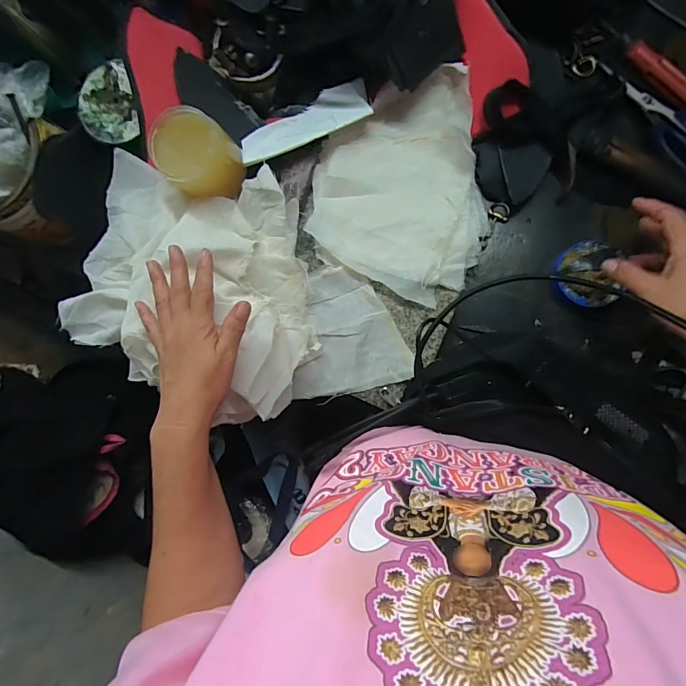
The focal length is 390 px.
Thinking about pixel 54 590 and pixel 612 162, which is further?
pixel 54 590

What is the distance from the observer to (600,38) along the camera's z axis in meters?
0.453

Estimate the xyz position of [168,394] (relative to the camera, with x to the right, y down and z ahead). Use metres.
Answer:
(-0.158, 0.047, 0.353)

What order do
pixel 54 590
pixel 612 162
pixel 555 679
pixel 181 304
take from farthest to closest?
pixel 54 590 > pixel 612 162 > pixel 181 304 > pixel 555 679

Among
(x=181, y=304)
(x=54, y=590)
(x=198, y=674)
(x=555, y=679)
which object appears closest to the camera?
(x=555, y=679)

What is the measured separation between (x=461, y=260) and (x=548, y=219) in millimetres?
126

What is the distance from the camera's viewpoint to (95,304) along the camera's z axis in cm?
45.2

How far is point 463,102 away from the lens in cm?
43.0

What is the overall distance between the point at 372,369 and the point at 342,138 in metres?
0.276

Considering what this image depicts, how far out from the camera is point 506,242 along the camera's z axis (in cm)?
46.1

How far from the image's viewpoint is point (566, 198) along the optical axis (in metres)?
0.450

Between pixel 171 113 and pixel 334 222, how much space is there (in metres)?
0.193

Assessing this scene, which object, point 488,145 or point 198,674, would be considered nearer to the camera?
point 198,674

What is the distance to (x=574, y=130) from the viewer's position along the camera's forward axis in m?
0.429

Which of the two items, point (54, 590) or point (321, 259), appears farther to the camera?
point (54, 590)

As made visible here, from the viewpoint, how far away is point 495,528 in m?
0.242

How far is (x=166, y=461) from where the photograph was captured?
0.333m

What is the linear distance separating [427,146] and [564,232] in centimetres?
18.9

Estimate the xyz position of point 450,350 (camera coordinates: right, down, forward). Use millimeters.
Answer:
(122, 8, 442)

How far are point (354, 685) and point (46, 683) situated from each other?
57.7 centimetres

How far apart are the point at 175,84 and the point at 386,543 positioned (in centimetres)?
54.3

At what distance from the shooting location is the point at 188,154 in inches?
14.85

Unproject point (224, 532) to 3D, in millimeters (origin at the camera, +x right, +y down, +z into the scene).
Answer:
(-108, 172, 353)
